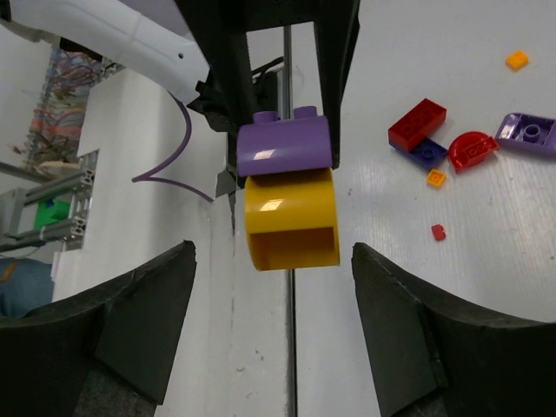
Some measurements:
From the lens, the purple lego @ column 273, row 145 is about 0.117 metres away.
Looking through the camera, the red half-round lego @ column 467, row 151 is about 0.376 metres away.
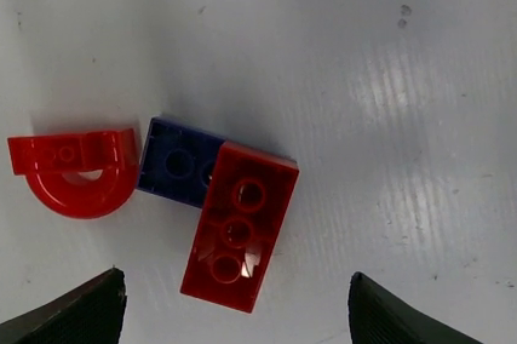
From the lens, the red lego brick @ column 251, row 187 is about 0.188 metres away.
